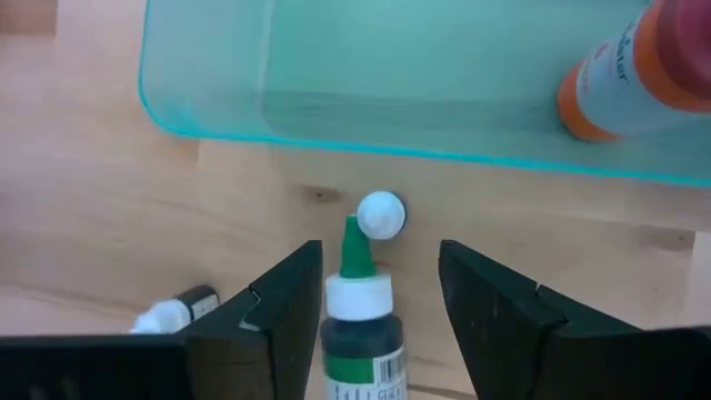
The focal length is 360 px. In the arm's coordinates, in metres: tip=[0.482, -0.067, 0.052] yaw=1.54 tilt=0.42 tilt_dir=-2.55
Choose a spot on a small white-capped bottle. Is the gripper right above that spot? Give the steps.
Small white-capped bottle: pixel (380, 213)
Where the gripper would land: (411, 238)
Error right in the image ≈ -0.008 m
Error up in the image ≈ 0.013 m
Image right, in the arm's axes = (cos(yaw), sin(yaw)) = (cos(1.54), sin(1.54)) = (0.031, 1.000)
Image up, in the arm's axes = (-sin(yaw), cos(yaw)) = (-1.000, 0.031)
Move = error right · image right + error up · image up = -0.008 · (0.031, 1.000) + 0.013 · (-1.000, 0.031) = (-0.013, -0.008) m
Goal = tip + move = (0.482, -0.067) + (-0.013, -0.008) = (0.469, -0.075) m
Length of the move = √((-0.013)² + (-0.008)²) = 0.015 m
Lined up (within 0.02 m)? 0.015 < 0.02, so yes
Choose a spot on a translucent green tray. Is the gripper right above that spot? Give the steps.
Translucent green tray: pixel (422, 106)
Where the gripper would land: (411, 238)
Error right in the image ≈ 0.004 m
Error up in the image ≈ 0.059 m
Image right, in the arm's axes = (cos(yaw), sin(yaw)) = (cos(1.54), sin(1.54)) = (0.031, 1.000)
Image up, in the arm's axes = (-sin(yaw), cos(yaw)) = (-1.000, 0.031)
Move = error right · image right + error up · image up = 0.004 · (0.031, 1.000) + 0.059 · (-1.000, 0.031) = (-0.059, 0.006) m
Goal = tip + move = (0.482, -0.067) + (-0.059, 0.006) = (0.423, -0.061) m
Length of the move = √((-0.059)² + 0.006²) = 0.059 m
Lined up (within 0.02 m)? 0.059 ≥ 0.02, so no
